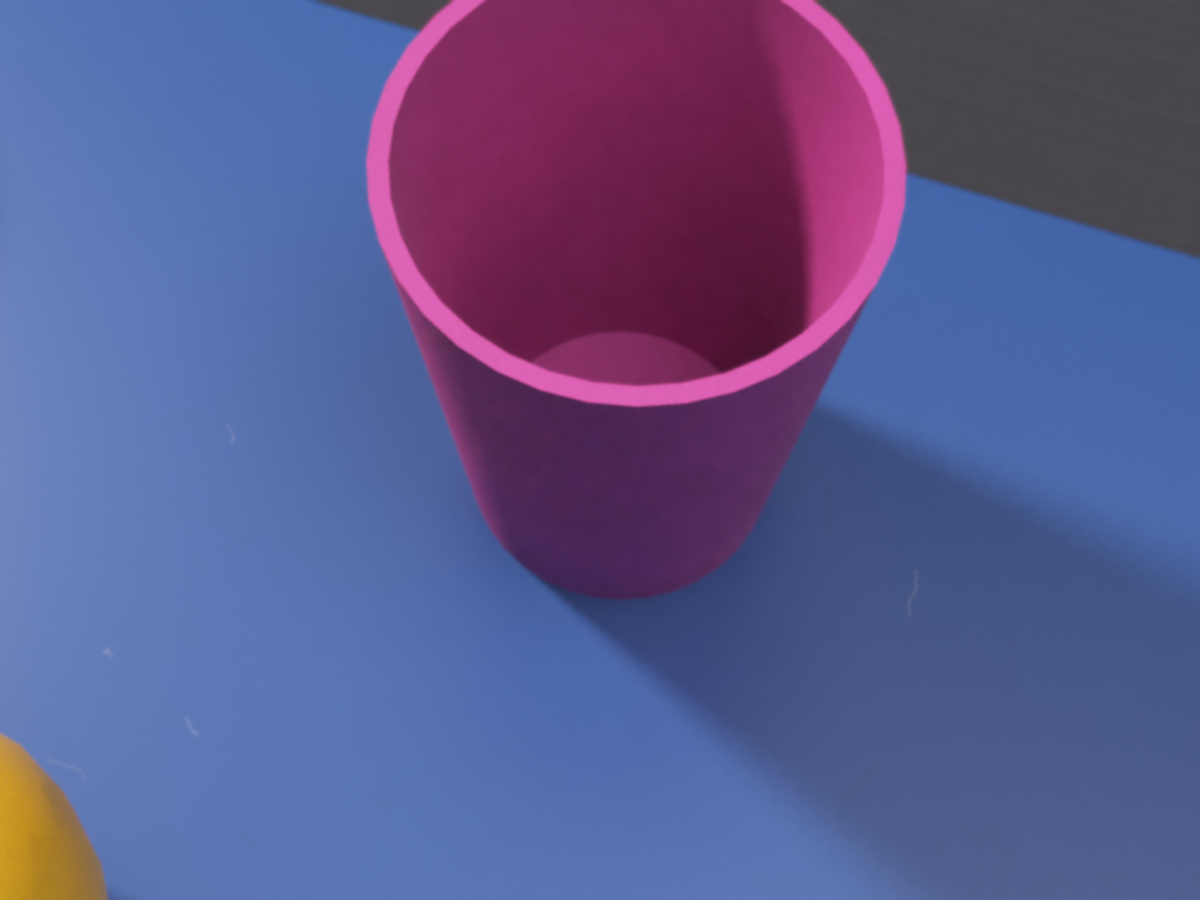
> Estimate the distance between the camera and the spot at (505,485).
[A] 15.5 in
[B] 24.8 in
A
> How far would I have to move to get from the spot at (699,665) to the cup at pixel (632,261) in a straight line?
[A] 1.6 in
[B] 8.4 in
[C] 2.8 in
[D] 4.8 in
C
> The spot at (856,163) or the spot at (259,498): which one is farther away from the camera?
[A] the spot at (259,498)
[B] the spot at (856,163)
A
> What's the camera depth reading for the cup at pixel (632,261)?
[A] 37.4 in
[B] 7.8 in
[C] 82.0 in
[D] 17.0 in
D
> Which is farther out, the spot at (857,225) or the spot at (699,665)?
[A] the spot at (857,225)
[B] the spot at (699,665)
B
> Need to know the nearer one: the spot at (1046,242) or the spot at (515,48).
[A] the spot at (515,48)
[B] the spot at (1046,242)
A
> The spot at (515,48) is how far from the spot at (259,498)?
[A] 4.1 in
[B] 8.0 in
A
